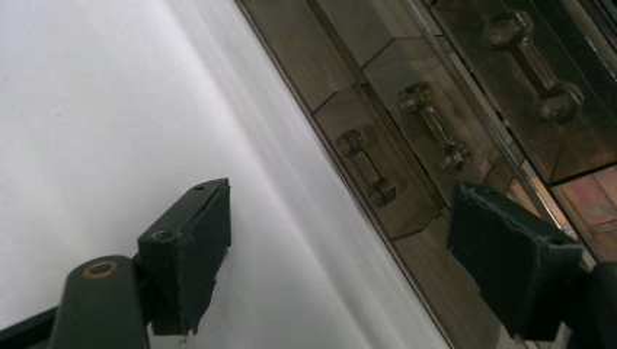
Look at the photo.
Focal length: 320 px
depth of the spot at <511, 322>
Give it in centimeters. 6.9 centimeters
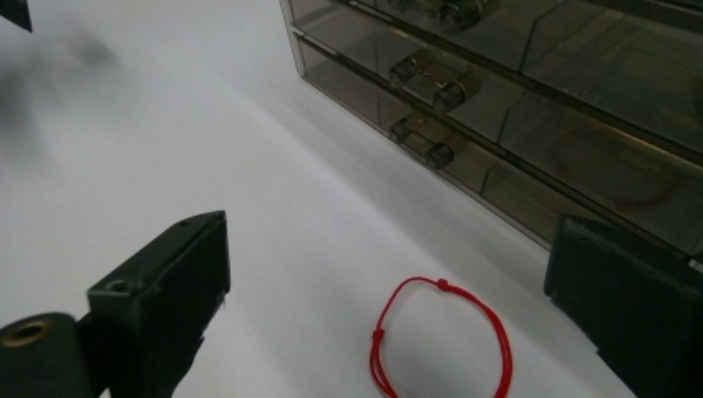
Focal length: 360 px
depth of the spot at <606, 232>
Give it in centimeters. 7.4 centimeters
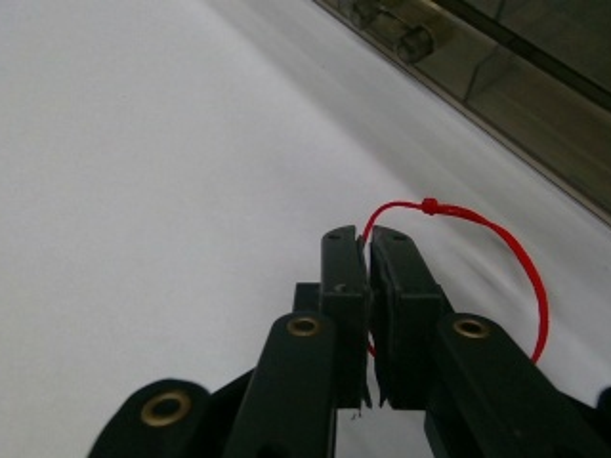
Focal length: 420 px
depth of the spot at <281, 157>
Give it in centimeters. 15.1 centimeters
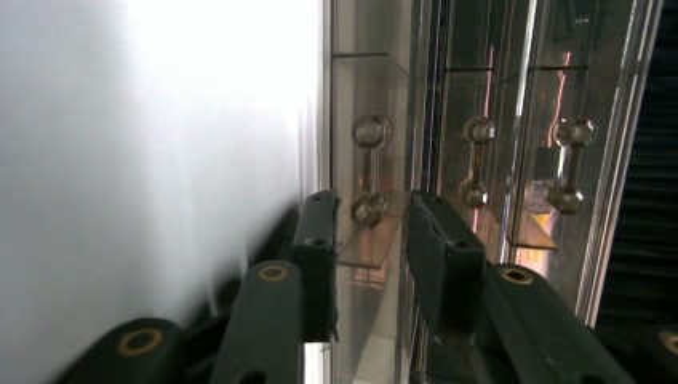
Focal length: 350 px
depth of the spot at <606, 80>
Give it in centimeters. 12.2 centimeters
